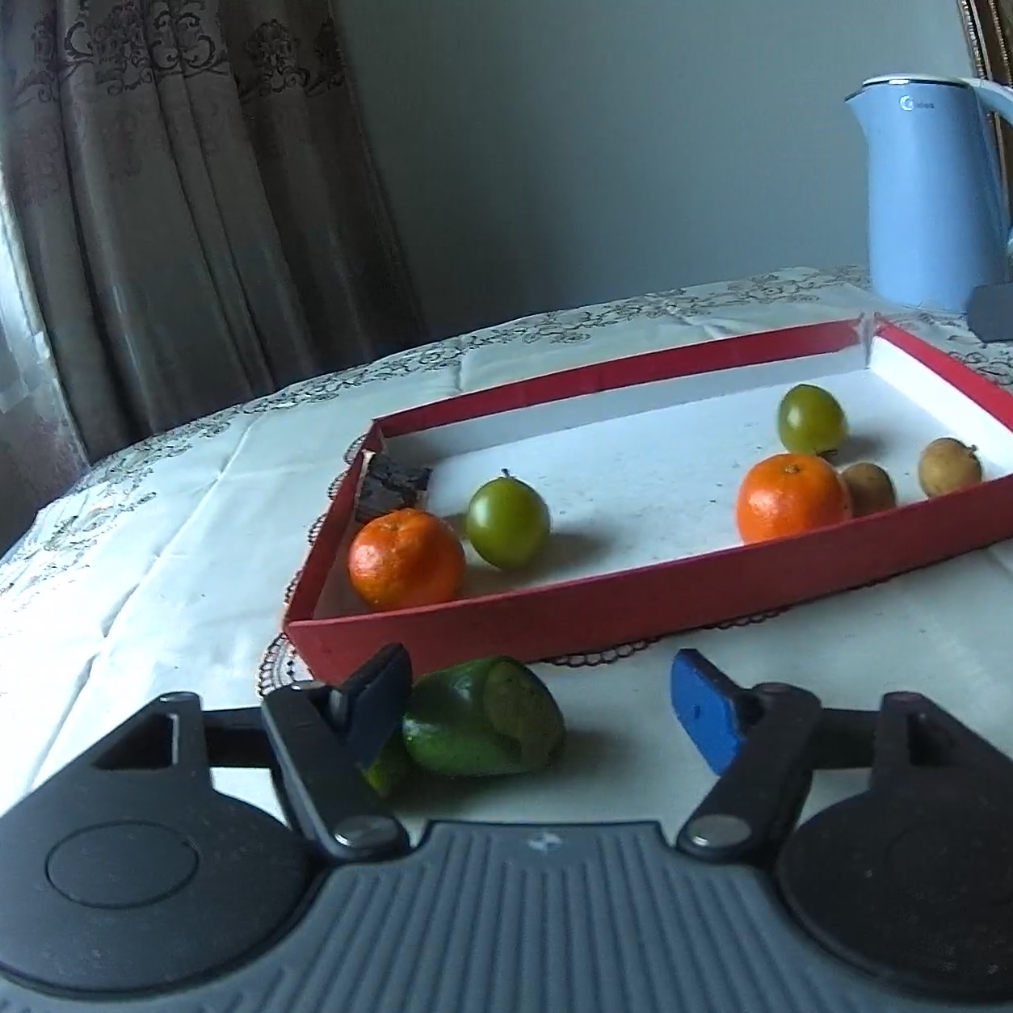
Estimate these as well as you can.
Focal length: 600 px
Is the green tomato @ (509, 523) more than 5 centimetres wide, edge to edge? (Y/N) Answer: N
distance the green tomato @ (509, 523) and the cut green fruit chunk @ (486, 716) Answer: 10.2 centimetres
From the camera, how far is the cut green fruit chunk @ (486, 716)? Answer: 13.7 centimetres.
Checking: how far is the tangerine @ (405, 559) from the red tray @ (639, 450)? Answer: I get 14.6 centimetres.
Which one is farther, camera-wise: the red tray @ (639, 450) or the green tomato @ (509, 523)? Answer: My answer is the red tray.
